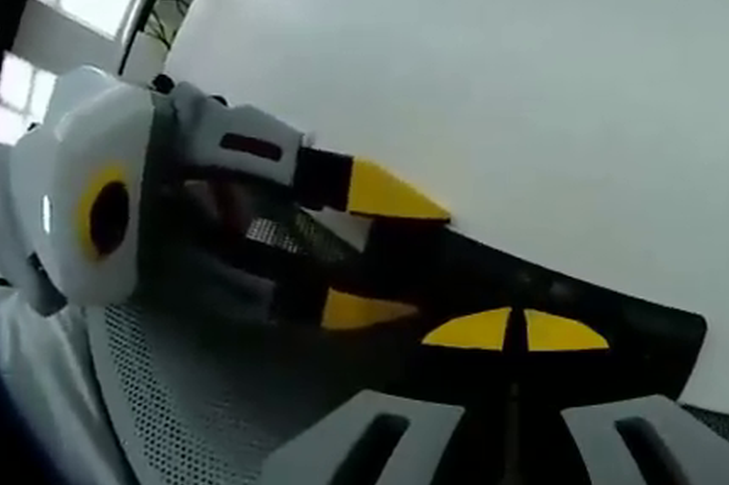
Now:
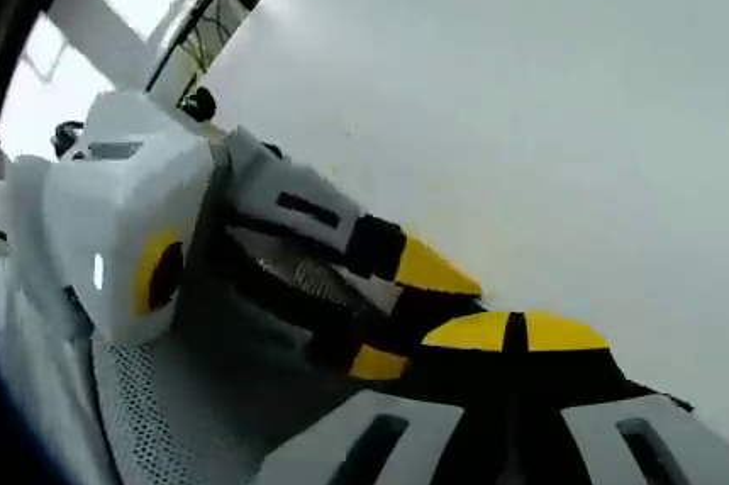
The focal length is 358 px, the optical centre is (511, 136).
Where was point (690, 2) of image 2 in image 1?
out of view
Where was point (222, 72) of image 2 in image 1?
[184, 45]
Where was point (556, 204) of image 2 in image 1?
[529, 118]
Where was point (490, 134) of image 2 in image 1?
[452, 52]
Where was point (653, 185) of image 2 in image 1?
[634, 90]
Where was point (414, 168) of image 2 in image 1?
[377, 100]
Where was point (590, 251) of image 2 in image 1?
[571, 167]
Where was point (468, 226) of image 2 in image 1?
[438, 153]
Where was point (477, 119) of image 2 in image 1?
[436, 38]
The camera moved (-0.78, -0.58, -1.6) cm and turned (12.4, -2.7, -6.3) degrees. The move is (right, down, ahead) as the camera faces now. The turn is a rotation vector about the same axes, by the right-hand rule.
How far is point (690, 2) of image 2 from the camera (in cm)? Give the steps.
Same point in image 1: out of view, so can't triangulate
Depth by eye ≈ 21.3 cm
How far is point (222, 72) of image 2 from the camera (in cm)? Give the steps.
Same point in image 1: (184, 45)
Lens distortion: too large to triangulate
Depth by eye ≈ 47.6 cm
